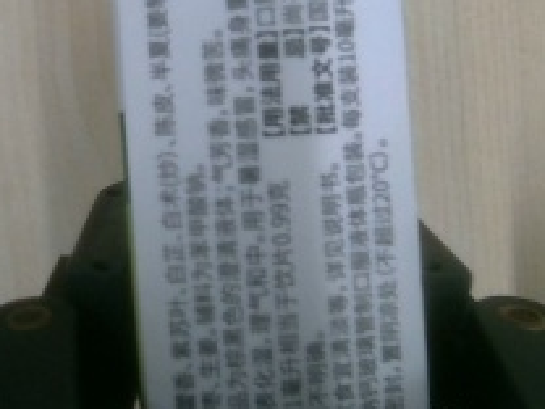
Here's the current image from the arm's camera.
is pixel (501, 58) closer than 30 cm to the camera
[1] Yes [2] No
1
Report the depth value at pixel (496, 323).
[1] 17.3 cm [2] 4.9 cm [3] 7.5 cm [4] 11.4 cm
3
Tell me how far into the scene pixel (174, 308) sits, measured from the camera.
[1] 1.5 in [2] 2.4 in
2
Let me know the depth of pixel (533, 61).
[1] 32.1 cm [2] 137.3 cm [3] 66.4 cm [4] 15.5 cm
4
